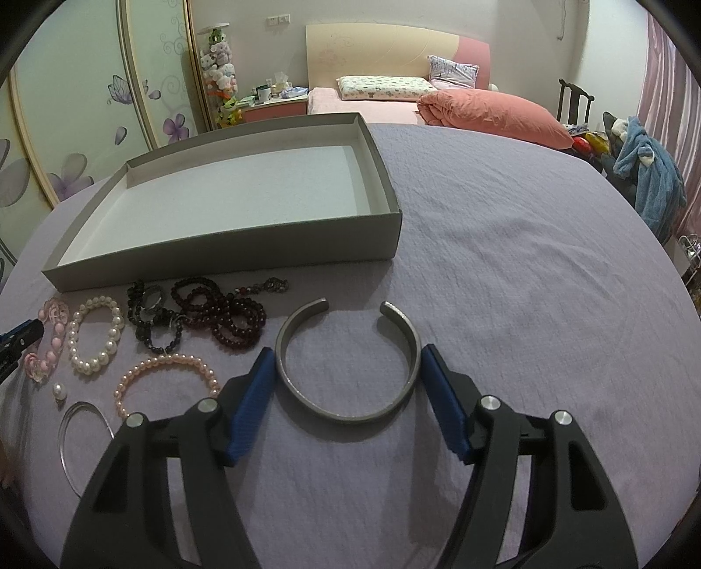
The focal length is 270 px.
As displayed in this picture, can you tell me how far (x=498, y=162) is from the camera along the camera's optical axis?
10.42 inches

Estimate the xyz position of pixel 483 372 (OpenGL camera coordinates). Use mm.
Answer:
(66, -43, -116)

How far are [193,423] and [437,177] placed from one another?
0.25 metres

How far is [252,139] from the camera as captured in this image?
10.38 inches

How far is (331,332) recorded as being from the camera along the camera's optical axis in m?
0.13

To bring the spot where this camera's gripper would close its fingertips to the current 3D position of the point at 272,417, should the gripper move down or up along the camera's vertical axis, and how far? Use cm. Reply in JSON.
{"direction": "down", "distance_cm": 2.2}

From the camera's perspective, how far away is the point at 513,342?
0.12 m

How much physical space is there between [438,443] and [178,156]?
379 mm

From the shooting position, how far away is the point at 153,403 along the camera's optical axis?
10.4 centimetres

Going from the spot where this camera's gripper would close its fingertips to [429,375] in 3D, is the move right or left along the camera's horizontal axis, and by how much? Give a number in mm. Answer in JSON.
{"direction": "right", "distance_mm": 32}

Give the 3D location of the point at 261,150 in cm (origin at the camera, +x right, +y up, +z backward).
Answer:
(-9.9, 15.2, -26.6)

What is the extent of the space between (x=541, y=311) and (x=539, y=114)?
50.83 inches

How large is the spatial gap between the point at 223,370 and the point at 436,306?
0.12 meters

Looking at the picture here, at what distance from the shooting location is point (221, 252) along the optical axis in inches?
5.45

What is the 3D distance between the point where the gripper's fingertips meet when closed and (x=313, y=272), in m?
0.06

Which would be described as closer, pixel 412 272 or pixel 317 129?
pixel 412 272

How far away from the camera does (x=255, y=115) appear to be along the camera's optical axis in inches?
59.46

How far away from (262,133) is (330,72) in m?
1.87

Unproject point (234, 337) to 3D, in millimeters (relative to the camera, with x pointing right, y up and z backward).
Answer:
(-60, -27, -130)

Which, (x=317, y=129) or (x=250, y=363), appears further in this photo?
(x=317, y=129)

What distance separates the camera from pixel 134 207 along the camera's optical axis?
0.22 metres

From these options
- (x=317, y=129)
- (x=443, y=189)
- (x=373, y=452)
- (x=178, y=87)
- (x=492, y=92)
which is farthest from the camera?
(x=178, y=87)

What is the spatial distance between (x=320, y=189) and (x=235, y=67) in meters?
2.14

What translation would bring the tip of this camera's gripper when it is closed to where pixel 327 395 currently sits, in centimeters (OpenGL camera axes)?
(-1.1, -1.2, 1.6)

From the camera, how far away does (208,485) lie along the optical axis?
1.66 inches

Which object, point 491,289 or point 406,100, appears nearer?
point 491,289

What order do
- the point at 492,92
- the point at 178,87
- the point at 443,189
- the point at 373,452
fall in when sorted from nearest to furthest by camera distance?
the point at 373,452, the point at 443,189, the point at 492,92, the point at 178,87
